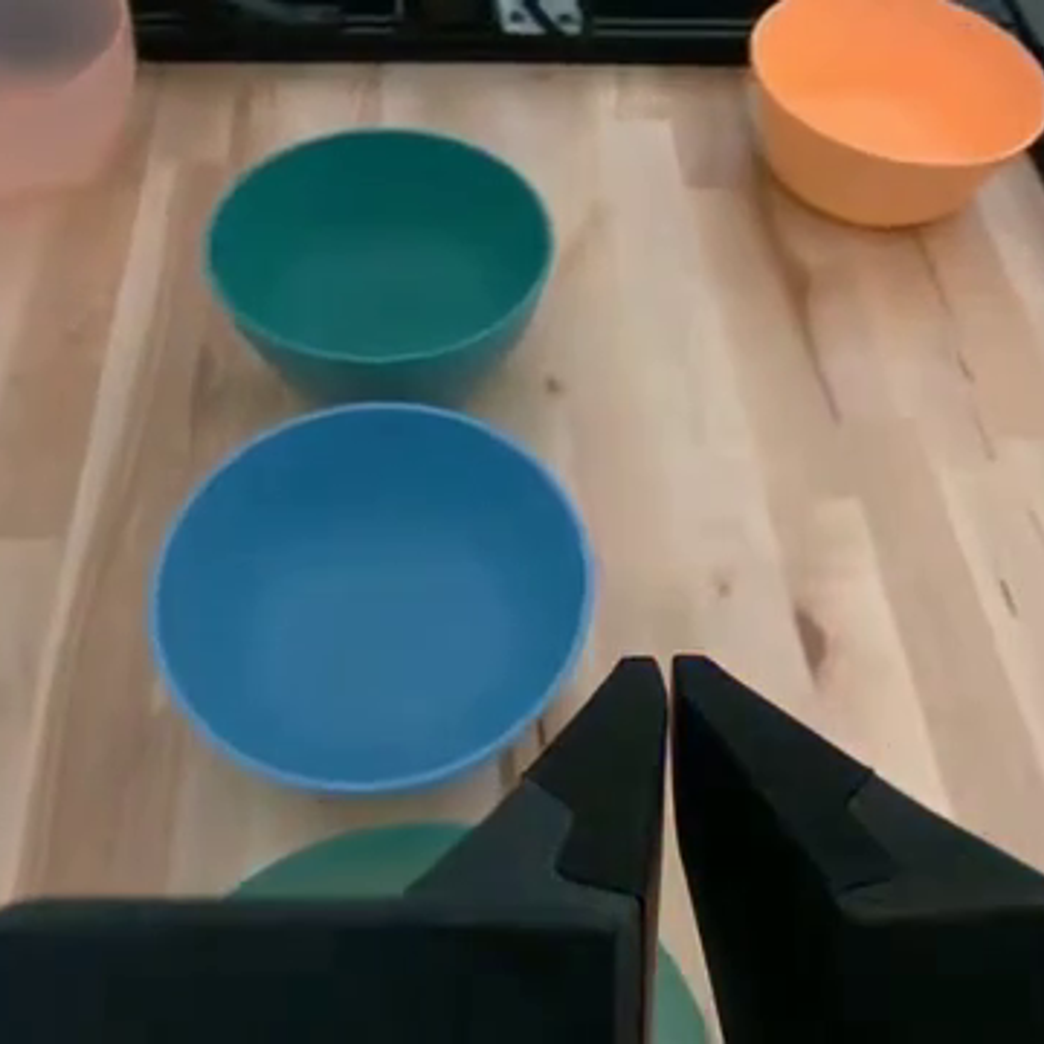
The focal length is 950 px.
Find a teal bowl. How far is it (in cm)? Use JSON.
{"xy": [381, 233], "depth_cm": 47.0}
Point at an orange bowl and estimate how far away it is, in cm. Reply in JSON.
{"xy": [903, 100], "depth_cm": 59.0}
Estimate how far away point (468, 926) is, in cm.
3.4
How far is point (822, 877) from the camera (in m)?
0.06
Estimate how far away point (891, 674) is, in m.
0.40
